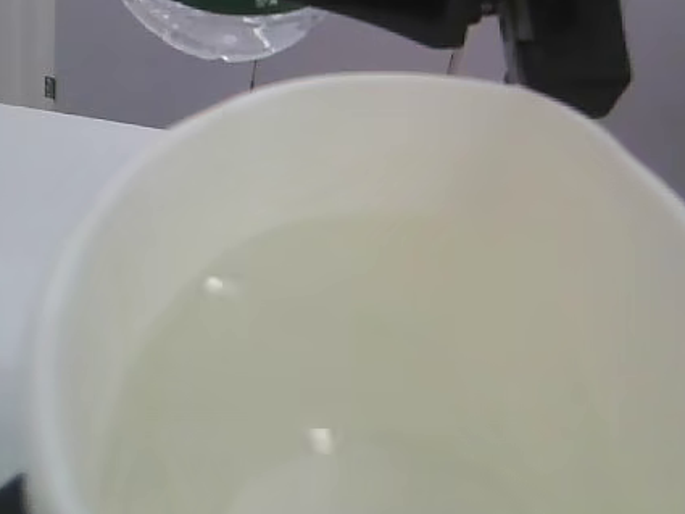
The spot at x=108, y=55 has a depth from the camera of 1498 mm.
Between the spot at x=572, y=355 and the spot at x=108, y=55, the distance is 1524 mm.
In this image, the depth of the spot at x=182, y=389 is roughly 107 mm.
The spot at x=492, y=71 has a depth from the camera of 1689 mm.
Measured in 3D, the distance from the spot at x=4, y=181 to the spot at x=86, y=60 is 1169 mm.
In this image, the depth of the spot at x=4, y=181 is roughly 414 mm.
